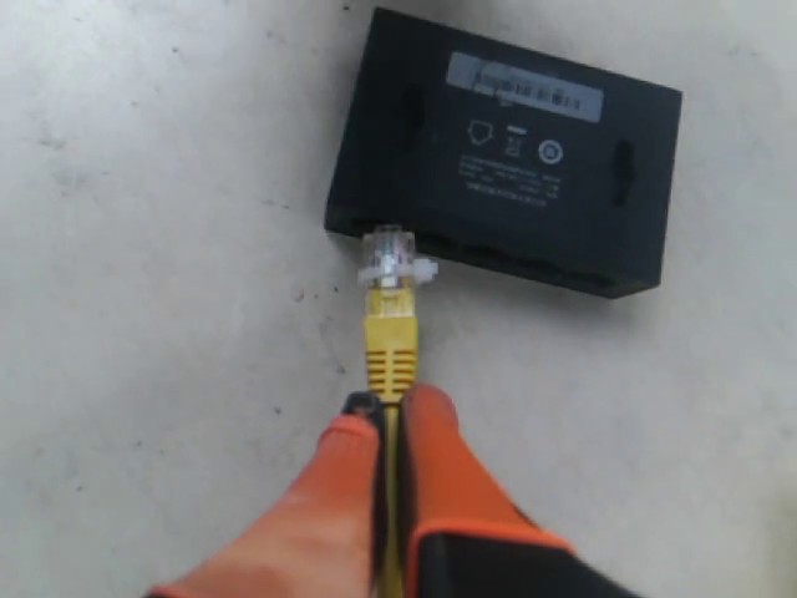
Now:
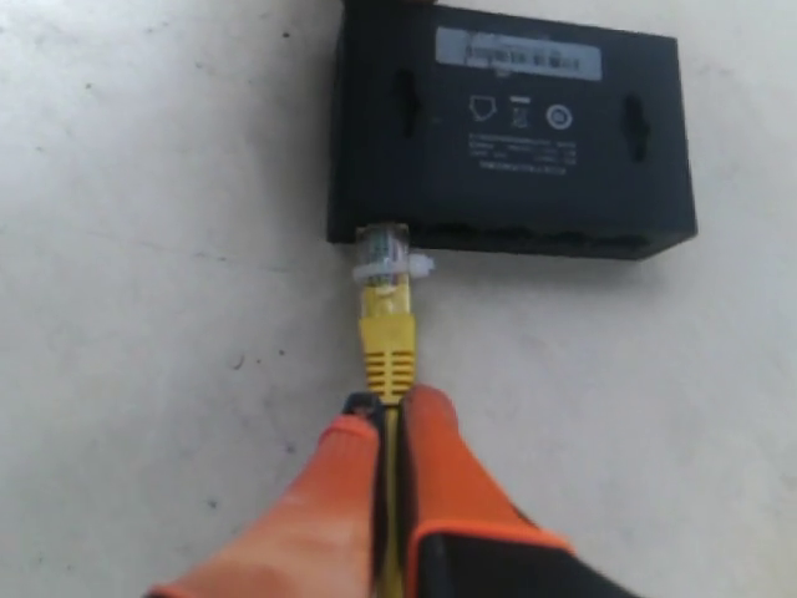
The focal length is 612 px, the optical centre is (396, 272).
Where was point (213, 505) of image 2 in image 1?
[278, 411]
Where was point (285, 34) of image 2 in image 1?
[346, 7]
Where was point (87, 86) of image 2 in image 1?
[174, 50]
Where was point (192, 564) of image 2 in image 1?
[258, 459]
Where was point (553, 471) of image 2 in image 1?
[569, 403]
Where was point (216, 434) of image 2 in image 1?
[279, 354]
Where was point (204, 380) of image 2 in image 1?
[271, 309]
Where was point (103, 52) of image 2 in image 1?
[187, 20]
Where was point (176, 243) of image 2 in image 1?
[248, 191]
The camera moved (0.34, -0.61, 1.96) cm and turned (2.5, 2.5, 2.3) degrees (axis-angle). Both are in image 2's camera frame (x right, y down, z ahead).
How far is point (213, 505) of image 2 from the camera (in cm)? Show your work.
Same point in image 1: (278, 411)
Lens distortion: small
With the camera's turn undone = (278, 411) rotated by (-2.5, -2.5, -2.3) degrees = (255, 446)
Parallax in y = 446 - 505 = -59 px
Pixels from centre = 446 - 272 = 174 px
Depth = (focal length * move down - pixels from centre * move ahead) / parallax = (612 * (-0.61) - 174 * 1.96) / (-59) = (-373.32 - 341.04) / (-59) = -714.36 / (-59) = 12.1 cm
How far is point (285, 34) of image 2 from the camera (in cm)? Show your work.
Same point in image 1: (346, 7)
Lens distortion: small
With the camera's turn undone = (346, 7) rotated by (-2.5, -2.5, -2.3) degrees = (310, 40)
Parallax in x = 310 - 285 = 25 px
Pixels from centre = 310 - 396 = -86 px
Depth = (focal length * move right - pixels from centre * move ahead) / parallax = (612 * 0.34 - (-86) * 1.96) / 25 = (208.08 - (-168.56)) / 25 = 376.64 / 25 = 15.1 cm
